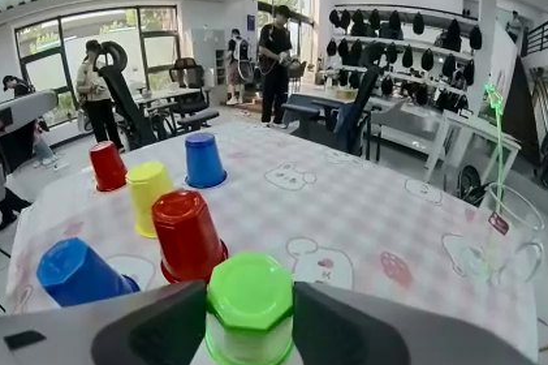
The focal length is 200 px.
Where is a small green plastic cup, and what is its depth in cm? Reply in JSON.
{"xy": [249, 331], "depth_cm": 7.7}
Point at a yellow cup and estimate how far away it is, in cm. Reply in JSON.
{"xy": [147, 180], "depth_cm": 20.1}
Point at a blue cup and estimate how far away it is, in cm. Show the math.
Pixel: (206, 171)
Endpoints: (204, 133), (206, 186)
Span in the image = sqrt((206 - 204)^2 + (186 - 133)^2) = 53 px
True span ≈ 8.4 cm
Depth = focal length * true span / span in the image = 200 * 8.4 / 53 = 31.7 cm
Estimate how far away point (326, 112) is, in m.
1.55
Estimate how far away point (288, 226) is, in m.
0.24
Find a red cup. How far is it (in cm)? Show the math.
Pixel: (194, 248)
Endpoints: (159, 241), (215, 231)
Span in the image = sqrt((215 - 159)^2 + (241 - 231)^2) = 57 px
True span ≈ 4.9 cm
Depth = focal length * true span / span in the image = 200 * 4.9 / 57 = 17.2 cm
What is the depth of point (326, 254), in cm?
20.5
